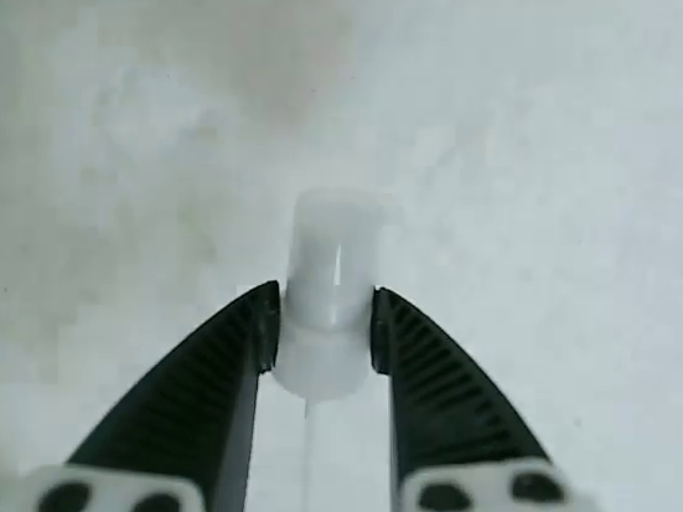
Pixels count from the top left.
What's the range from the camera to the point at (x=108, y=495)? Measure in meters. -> 0.074 meters
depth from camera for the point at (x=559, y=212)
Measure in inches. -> 7.0 inches
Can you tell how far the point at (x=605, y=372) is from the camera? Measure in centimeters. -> 20.3 centimeters
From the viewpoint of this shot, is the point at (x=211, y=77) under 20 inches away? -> yes
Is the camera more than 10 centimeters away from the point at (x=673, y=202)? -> yes
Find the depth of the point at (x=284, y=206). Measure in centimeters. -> 18.3 centimeters
